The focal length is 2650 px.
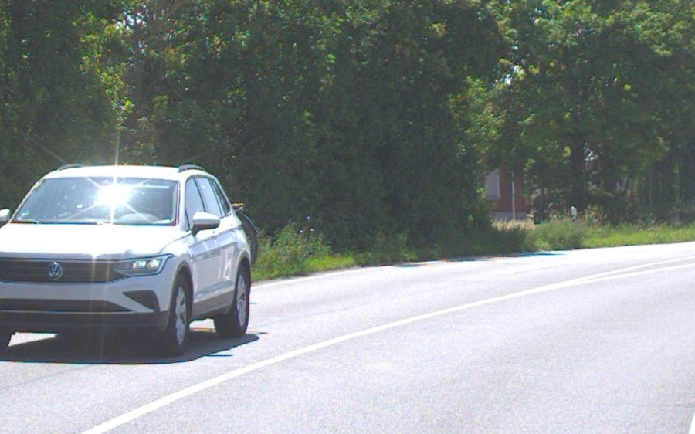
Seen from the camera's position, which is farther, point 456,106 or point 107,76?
point 456,106

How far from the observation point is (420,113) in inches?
2155

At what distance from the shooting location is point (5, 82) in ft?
108

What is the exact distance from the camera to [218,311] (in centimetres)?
2333

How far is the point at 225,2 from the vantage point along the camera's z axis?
43626 mm

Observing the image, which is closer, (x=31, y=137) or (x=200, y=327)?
(x=200, y=327)

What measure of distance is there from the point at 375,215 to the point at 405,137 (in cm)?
219

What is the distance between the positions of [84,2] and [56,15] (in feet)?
1.35

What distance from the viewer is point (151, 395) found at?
18.7m

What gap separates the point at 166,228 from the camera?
76.8 ft

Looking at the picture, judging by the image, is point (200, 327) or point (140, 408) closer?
point (140, 408)

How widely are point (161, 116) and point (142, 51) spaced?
353cm

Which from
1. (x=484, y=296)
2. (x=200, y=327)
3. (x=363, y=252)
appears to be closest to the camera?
(x=200, y=327)

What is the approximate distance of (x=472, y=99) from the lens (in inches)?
2333

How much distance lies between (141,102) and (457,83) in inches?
782

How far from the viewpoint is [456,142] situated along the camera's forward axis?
58175 millimetres

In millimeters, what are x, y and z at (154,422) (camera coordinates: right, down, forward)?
(-1234, 1307, 16908)

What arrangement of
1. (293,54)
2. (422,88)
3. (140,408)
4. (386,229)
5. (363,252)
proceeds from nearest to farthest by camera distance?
(140,408) < (363,252) < (293,54) < (386,229) < (422,88)

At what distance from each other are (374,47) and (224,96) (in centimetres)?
736

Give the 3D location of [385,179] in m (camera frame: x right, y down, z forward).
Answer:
(0.75, -0.74, 52.49)

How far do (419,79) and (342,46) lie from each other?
525 centimetres

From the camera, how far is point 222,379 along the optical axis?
20.3 meters

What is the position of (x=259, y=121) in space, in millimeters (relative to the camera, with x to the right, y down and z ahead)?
(-1574, -1683, 47175)
